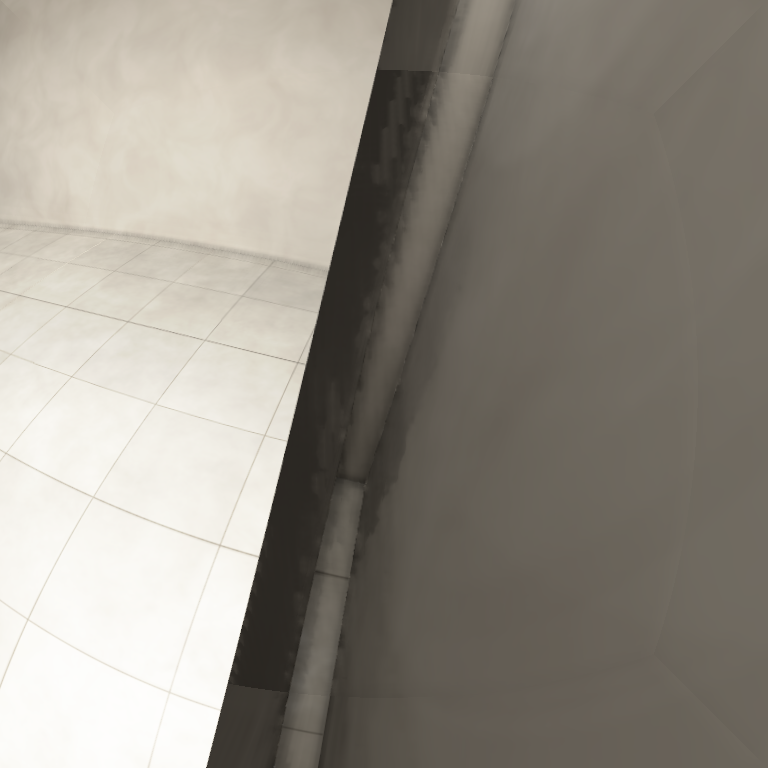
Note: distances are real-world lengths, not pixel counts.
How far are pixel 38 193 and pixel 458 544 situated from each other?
384.4cm

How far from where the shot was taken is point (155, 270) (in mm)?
2077

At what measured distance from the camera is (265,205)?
223.9cm

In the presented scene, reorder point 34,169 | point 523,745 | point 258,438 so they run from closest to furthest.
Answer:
point 523,745, point 258,438, point 34,169

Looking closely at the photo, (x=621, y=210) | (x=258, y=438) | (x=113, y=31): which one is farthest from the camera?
(x=113, y=31)

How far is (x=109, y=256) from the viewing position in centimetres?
211.3

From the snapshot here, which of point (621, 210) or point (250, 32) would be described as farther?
point (250, 32)

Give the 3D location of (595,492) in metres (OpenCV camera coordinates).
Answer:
(0.082, 0.042, 0.135)

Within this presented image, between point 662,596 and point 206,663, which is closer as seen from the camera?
point 662,596

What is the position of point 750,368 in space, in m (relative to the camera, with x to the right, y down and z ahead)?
(0.097, -0.004, 0.074)

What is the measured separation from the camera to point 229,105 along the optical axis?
184.2 cm

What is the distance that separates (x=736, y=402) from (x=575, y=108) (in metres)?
0.24

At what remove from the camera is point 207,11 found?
1.44 meters

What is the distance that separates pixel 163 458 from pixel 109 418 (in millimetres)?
302

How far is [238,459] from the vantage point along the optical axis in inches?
49.24

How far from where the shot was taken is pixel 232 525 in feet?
3.49

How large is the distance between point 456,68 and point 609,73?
0.57 metres

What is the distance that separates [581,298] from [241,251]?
103.51 inches

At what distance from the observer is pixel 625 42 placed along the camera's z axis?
13.9cm

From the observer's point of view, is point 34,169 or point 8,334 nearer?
point 8,334

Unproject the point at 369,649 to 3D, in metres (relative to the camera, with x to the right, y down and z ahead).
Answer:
(-0.020, 0.374, 0.477)

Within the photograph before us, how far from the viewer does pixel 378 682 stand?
37.1 cm

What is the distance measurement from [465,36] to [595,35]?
1.712ft
